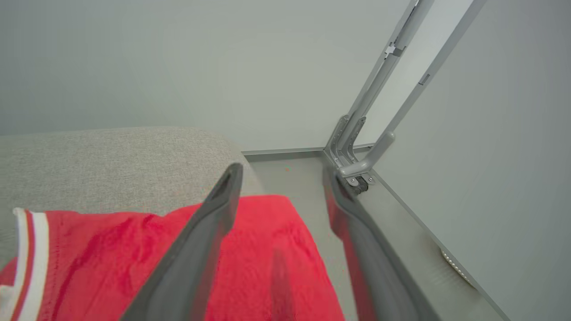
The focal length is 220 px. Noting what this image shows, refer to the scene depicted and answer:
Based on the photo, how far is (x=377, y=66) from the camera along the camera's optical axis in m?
0.704

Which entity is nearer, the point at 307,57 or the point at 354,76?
the point at 307,57

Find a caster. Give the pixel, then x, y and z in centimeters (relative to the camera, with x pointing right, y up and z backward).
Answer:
[362,186], at (27.8, -10.3, -77.4)

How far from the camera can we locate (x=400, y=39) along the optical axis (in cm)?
64.0

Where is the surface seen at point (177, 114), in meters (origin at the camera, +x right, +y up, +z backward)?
(-0.276, 0.113, -0.564)

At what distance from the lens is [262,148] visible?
2.536 feet

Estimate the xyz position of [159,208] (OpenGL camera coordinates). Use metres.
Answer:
(-0.121, -0.050, -0.211)

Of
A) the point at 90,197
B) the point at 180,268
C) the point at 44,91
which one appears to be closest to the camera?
the point at 180,268

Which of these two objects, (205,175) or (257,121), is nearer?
(205,175)

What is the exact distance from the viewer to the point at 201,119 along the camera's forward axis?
0.600 meters

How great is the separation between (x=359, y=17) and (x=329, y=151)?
44.9 centimetres

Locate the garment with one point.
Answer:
[111,249]

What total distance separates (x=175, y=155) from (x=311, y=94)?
510 millimetres

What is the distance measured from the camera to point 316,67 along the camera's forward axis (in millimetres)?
627

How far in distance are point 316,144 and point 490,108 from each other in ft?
1.712

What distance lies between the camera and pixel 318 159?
85.7 cm

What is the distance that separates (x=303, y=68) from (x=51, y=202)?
0.580 metres

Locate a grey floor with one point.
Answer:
[401, 232]

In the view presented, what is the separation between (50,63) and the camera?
38.6 cm

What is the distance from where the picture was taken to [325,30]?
1.840ft
